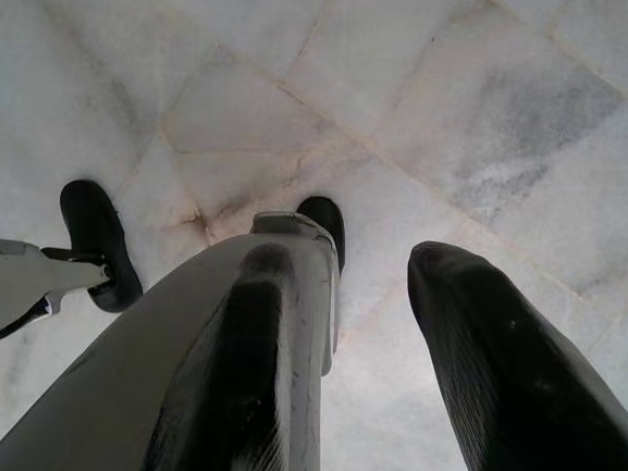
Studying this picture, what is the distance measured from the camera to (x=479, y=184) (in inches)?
23.92

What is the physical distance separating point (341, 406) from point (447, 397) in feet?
1.982

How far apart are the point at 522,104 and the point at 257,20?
1.249 ft

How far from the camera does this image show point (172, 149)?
62.1 cm

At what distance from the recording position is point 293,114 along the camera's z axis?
0.608 metres

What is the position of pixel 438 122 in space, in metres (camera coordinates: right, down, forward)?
(0.170, -0.155, 0.602)

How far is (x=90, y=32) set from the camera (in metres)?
0.612

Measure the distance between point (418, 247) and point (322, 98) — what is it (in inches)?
21.14

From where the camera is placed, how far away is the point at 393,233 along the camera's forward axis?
61.7cm

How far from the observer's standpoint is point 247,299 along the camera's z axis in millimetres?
68

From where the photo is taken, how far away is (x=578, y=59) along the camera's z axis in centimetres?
58.9

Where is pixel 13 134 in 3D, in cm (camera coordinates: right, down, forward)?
(-43.7, -14.7, 62.9)

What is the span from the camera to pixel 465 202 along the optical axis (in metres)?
0.610

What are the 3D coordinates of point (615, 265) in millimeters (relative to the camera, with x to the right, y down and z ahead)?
(418, 42, 614)

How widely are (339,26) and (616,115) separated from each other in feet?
1.292

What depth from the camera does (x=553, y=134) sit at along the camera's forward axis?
1.966ft

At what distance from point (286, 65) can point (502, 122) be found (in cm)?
30.5

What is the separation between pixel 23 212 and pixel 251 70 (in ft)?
1.297
